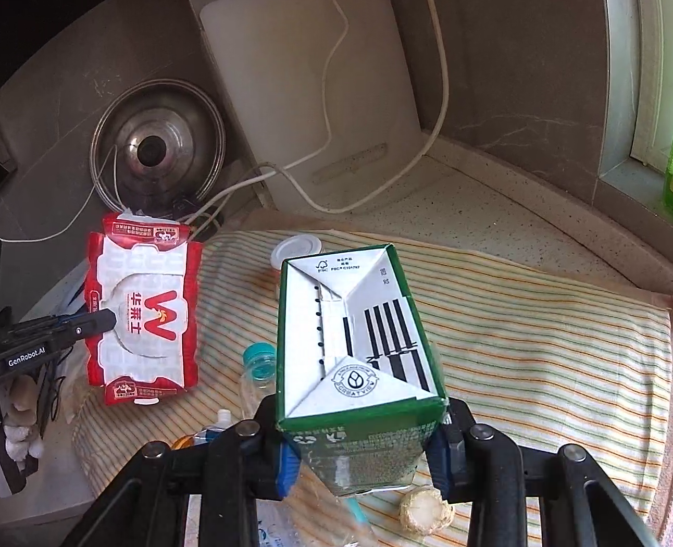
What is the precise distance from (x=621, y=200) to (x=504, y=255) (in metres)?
0.153

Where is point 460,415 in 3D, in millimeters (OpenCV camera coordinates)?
(37, 43, 85)

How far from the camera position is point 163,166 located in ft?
1.777

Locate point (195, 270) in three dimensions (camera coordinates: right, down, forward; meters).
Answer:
(-0.125, -0.004, 0.264)

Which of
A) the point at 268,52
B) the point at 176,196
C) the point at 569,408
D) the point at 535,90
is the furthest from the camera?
the point at 176,196

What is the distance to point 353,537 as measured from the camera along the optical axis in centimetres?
15.6

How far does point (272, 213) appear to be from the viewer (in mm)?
468

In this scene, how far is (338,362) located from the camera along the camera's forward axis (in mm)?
81

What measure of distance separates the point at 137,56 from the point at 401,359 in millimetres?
715

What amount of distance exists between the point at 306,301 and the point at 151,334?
0.693ft

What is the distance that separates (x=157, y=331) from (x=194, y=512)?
15.2 centimetres

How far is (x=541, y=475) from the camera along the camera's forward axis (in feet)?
0.188

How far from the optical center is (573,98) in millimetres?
224

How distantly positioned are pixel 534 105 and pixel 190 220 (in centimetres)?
46.8

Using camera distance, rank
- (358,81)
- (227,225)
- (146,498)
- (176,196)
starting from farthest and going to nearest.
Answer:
1. (176,196)
2. (227,225)
3. (358,81)
4. (146,498)

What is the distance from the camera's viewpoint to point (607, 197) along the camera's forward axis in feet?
0.792

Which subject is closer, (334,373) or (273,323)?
(334,373)

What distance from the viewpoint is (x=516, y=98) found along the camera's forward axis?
29.6 centimetres

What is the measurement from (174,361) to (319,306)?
0.717 feet

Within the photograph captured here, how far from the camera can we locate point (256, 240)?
433 mm

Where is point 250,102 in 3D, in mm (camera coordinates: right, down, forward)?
(-122, -234, 384)

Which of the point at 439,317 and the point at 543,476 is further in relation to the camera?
the point at 439,317

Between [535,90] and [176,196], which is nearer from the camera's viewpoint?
[535,90]
